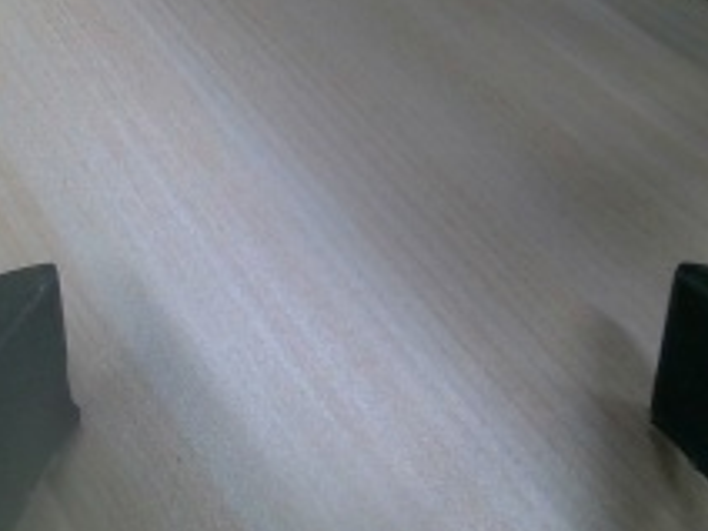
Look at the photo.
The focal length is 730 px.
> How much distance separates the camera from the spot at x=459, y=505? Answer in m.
0.096 m
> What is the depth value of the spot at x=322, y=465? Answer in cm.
9.7 cm
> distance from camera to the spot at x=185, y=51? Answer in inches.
5.2 in
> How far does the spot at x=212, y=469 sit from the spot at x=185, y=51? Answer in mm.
76 mm
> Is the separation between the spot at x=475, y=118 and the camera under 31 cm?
yes
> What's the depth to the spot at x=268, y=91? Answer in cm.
12.7 cm
